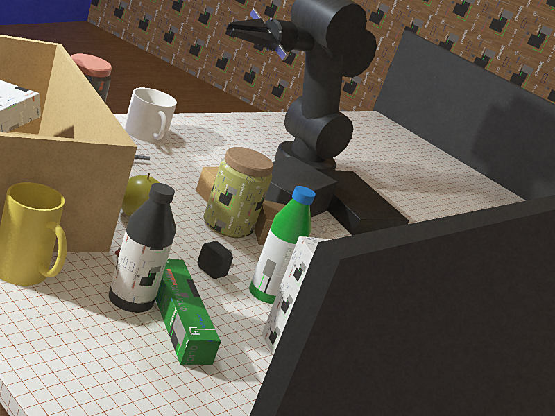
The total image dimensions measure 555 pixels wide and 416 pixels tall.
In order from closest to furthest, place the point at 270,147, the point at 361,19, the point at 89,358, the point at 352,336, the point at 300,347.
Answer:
the point at 300,347
the point at 352,336
the point at 89,358
the point at 361,19
the point at 270,147

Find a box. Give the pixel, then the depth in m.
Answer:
(360, 204), 1.476 m

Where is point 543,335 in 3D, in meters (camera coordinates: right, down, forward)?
(0.311, 0.150, 0.915)

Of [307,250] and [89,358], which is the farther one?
[307,250]

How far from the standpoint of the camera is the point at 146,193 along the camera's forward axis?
1193 millimetres

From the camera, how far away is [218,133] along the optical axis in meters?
1.674

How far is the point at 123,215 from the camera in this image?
1227 millimetres

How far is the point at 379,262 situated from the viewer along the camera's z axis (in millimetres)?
523

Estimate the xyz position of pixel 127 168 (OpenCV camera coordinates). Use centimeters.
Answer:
(-20.4, -5.3, 106.1)

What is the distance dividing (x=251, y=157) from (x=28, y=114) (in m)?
0.348

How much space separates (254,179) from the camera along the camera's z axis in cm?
123.0

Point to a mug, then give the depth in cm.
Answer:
(31, 234), 95.5 cm

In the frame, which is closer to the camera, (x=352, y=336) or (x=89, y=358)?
(x=352, y=336)

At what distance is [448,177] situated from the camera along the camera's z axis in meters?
1.910

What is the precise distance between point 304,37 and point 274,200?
0.317 m

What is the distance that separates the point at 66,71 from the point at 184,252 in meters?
0.361

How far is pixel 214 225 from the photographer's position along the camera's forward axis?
1268 mm

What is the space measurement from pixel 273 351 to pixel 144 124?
63.5 centimetres

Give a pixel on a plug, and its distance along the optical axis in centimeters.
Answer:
(215, 259), 113.6 centimeters

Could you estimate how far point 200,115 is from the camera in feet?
5.694
